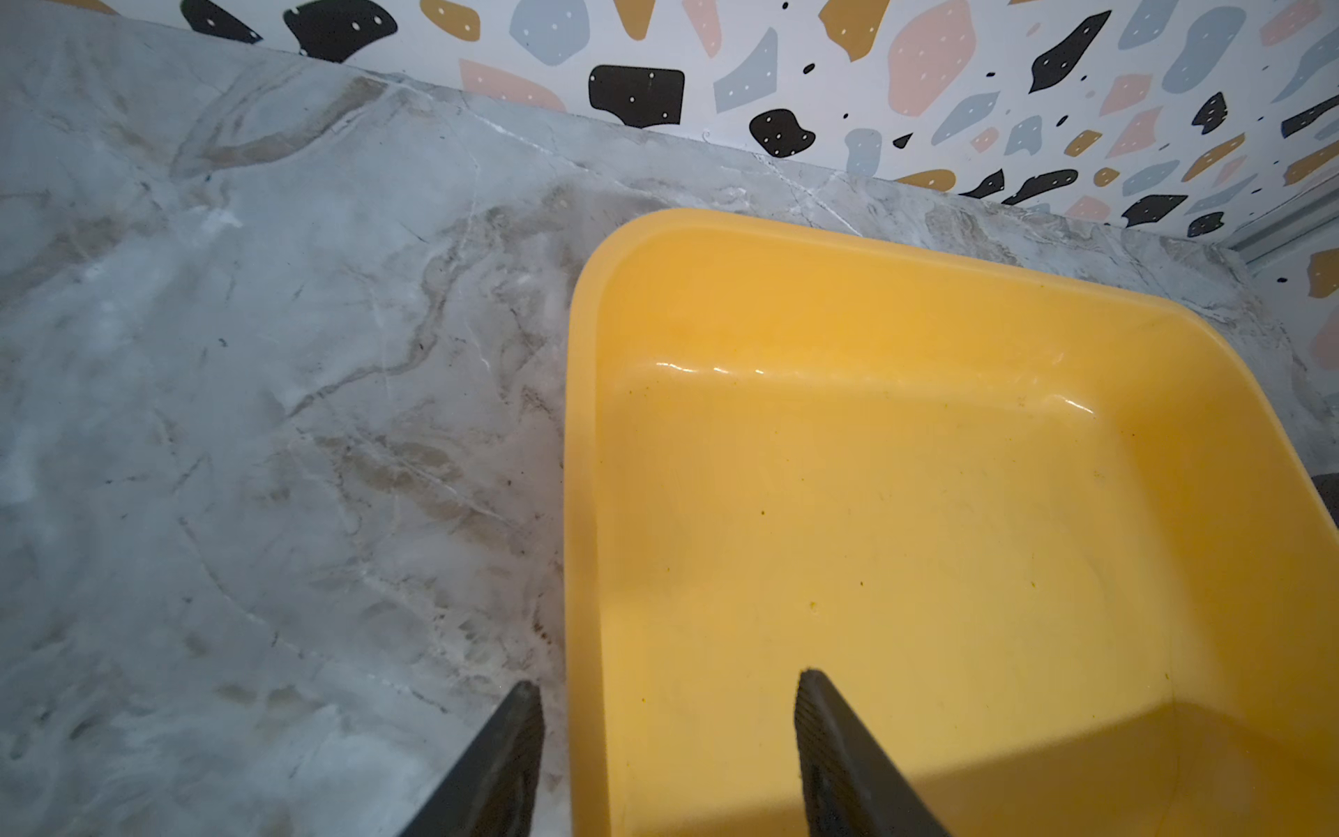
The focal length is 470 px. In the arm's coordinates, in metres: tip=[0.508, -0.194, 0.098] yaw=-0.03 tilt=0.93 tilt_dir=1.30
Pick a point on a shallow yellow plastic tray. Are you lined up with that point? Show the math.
Shallow yellow plastic tray: pixel (946, 478)
Going straight down, the gripper lands at: (603, 686)
Gap right in the picture ≈ 0.158 m
Gap up in the picture ≈ 0.080 m
Picture right, in the arm's axes = (cos(yaw), sin(yaw)) = (cos(-0.03), sin(-0.03)) = (1.000, -0.030)
Picture up, in the arm's axes = (-sin(yaw), cos(yaw)) = (0.030, 1.000)
Move = gap right × picture right + gap up × picture up = 0.158 × (1.000, -0.030) + 0.080 × (0.030, 1.000) = (0.160, 0.075) m
Target = tip + move = (0.508, -0.194) + (0.160, 0.075) = (0.668, -0.119) m
Distance to move = √(0.160² + 0.075²) = 0.177 m
Lined up (within 0.02 m)? 0.177 ≥ 0.02, so no
